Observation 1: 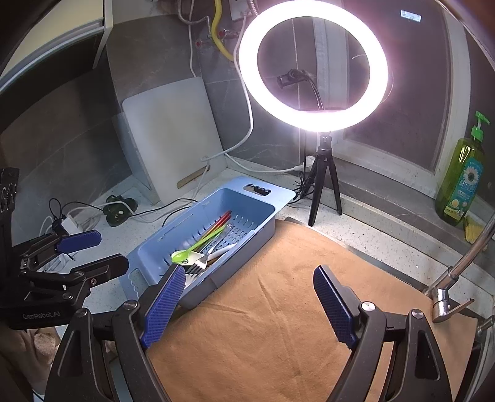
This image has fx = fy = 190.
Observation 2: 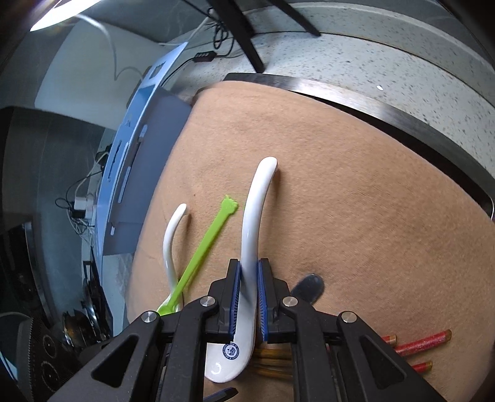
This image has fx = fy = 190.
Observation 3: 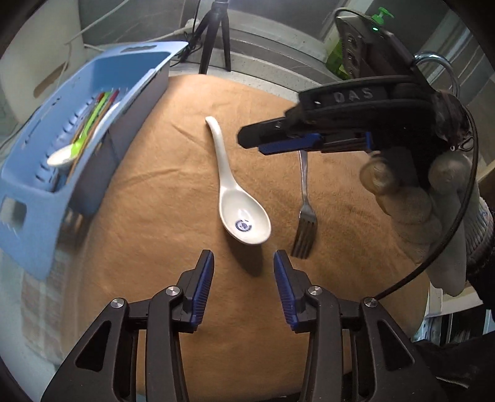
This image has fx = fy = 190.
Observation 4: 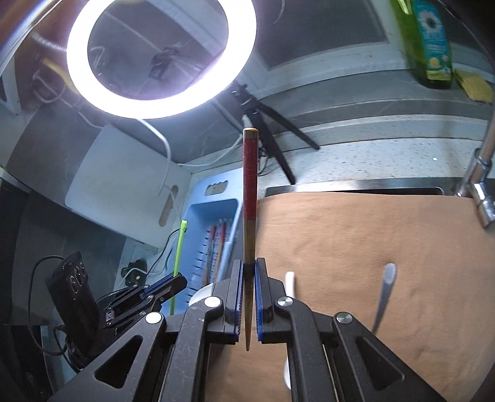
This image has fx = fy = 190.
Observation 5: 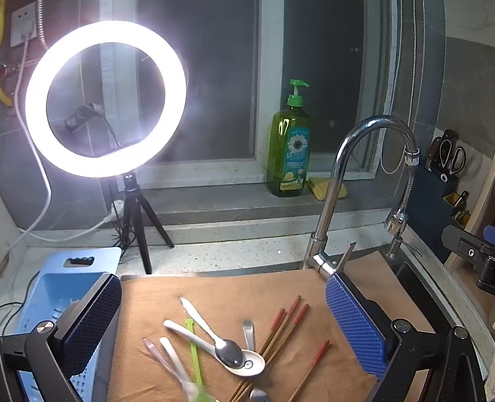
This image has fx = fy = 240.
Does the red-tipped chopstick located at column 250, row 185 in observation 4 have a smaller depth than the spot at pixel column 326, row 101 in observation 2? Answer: Yes.
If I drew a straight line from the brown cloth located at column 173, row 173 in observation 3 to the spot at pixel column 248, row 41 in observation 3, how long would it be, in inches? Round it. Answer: 15 in.
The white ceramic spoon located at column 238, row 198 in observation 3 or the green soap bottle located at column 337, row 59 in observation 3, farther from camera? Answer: The green soap bottle.
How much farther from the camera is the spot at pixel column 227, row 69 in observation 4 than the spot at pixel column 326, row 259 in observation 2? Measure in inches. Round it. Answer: 4 in.
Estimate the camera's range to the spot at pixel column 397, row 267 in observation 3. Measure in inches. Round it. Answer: 9 in.
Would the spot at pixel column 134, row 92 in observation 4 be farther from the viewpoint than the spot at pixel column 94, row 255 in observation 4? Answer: No.
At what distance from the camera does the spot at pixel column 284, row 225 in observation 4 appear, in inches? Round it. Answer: 12 in.
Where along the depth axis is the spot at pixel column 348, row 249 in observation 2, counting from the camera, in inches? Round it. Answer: 4 in.
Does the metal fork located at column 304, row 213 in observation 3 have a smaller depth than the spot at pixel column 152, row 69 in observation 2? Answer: Yes.
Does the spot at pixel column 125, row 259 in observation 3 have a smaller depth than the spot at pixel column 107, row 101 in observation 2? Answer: Yes.
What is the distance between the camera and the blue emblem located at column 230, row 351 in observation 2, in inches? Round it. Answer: 5 in.
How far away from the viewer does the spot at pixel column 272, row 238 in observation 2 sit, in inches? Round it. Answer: 5 in.
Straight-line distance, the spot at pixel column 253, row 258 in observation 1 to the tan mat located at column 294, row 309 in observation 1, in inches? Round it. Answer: 5 in.
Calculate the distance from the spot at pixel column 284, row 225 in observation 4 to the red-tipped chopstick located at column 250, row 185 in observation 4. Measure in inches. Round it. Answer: 9 in.
